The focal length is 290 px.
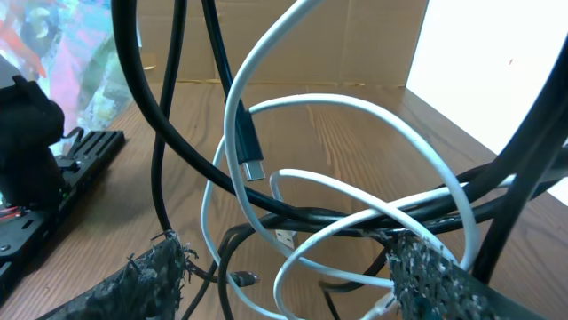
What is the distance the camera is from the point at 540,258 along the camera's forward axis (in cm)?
35.5

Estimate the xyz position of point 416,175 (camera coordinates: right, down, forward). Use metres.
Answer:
(0.235, 0.030, 0.498)

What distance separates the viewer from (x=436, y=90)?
0.763 metres

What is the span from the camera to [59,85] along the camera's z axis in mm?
842

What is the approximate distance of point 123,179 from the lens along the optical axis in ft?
1.508

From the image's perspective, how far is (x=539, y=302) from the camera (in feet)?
0.997

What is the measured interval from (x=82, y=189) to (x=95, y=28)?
0.587 m

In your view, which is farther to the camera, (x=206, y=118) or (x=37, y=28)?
(x=37, y=28)

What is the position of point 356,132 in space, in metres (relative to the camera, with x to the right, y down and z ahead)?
(0.164, -0.057, 0.630)

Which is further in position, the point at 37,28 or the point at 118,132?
the point at 37,28

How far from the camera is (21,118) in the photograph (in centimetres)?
30.1

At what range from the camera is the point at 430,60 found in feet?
2.584

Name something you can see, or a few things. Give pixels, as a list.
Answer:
- white cable (357,102)
- dark plug (248,157)

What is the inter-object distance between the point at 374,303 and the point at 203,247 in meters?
0.203

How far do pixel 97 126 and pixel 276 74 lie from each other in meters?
0.592

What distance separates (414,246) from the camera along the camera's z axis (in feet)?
0.264

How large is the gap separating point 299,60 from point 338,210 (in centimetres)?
57.4
